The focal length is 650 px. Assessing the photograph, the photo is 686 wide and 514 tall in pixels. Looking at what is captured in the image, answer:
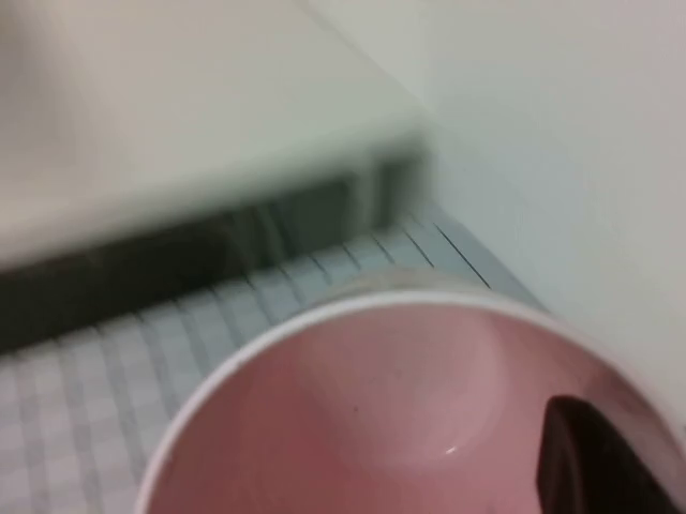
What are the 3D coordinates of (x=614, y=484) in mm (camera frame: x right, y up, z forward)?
(35, -28, 82)

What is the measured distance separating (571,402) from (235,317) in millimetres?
533

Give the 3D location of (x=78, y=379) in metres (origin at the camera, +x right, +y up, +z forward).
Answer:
(-0.224, -0.101, 0.571)

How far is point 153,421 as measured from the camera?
21.32 inches

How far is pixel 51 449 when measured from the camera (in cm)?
52.3

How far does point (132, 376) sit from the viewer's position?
1.884 ft

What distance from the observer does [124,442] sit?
0.527 metres

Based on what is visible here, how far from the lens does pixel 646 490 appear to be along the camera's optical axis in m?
0.081

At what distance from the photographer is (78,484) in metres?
0.508

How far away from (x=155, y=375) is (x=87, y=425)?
6.8 centimetres

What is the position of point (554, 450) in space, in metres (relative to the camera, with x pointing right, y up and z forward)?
(0.036, -0.030, 0.107)

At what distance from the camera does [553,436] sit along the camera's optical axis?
0.355 feet

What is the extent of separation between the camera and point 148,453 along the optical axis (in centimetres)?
52.1

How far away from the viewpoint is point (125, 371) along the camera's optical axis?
0.578m
